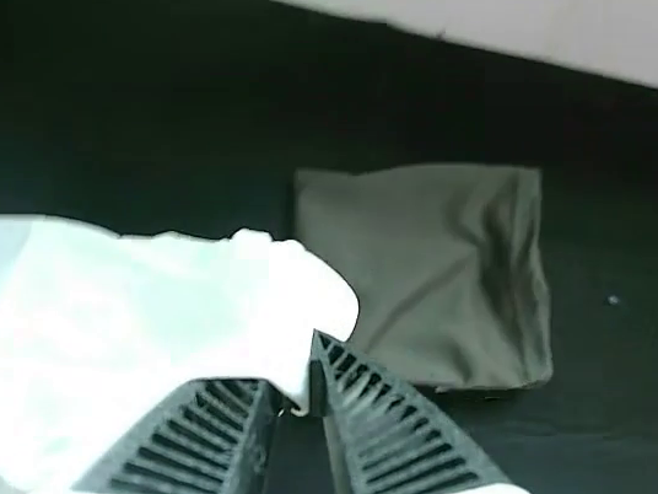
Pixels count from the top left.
Input: Which is closer: the surface at (421,70), the surface at (451,253)?
Output: the surface at (451,253)
Input: please estimate depth for the surface at (586,137)
[centimetres]
Output: 46.5 cm
Input: Estimate, in the real 3D scene, the distance from the surface at (583,325) to the surface at (654,380). [centimetres]
Output: 6.2 cm
Input: Distance of the surface at (583,325) from the lens? [centimetres]
Output: 40.5 cm
Input: i need the depth for the surface at (546,408)
[centimetres]
Output: 38.0 cm
Input: How far is it from the surface at (451,253) over to the surface at (421,70)? [centimetres]
Output: 16.8 cm
